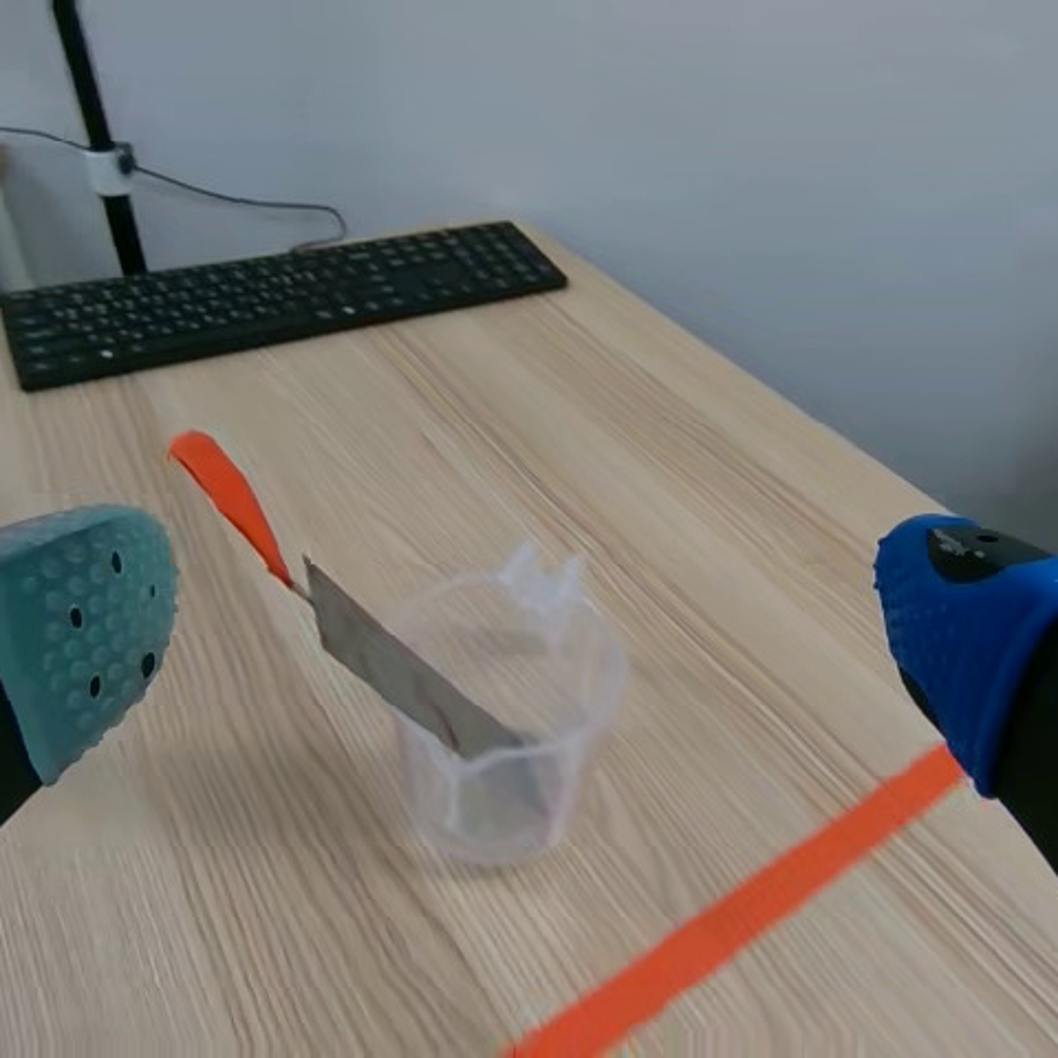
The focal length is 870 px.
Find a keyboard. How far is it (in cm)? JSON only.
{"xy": [80, 331], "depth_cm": 58.6}
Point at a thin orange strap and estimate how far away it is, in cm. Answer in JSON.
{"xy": [776, 891], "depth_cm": 35.0}
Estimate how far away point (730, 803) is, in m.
0.379
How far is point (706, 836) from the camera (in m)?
0.366
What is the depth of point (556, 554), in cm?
49.0
